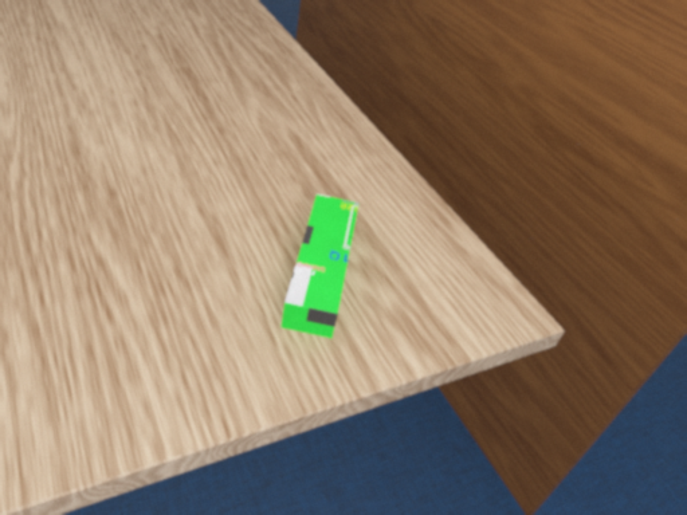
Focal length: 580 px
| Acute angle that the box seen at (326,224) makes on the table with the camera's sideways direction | 83° |
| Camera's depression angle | 41° |
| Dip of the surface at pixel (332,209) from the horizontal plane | 0° |
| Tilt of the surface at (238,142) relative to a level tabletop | 0° |
